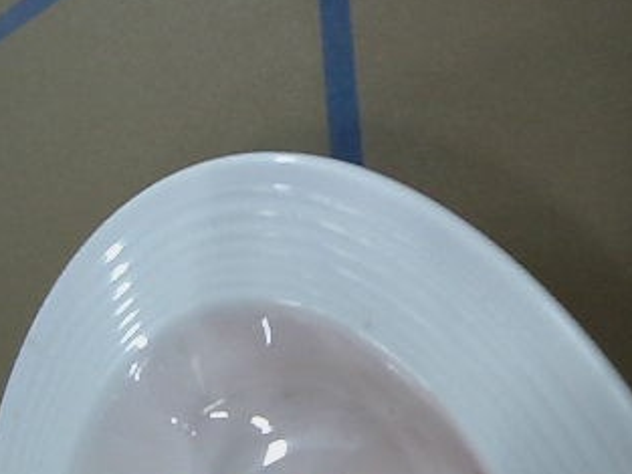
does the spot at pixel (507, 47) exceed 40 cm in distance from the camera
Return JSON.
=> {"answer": false}
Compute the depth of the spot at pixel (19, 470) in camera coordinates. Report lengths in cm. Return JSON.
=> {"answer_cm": 24.4}
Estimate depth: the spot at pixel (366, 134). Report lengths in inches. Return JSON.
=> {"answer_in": 8.4}
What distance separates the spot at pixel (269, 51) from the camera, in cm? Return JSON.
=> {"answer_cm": 24.1}
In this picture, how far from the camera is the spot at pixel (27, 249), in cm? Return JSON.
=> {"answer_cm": 33.2}
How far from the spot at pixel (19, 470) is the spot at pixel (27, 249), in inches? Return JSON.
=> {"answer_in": 4.2}
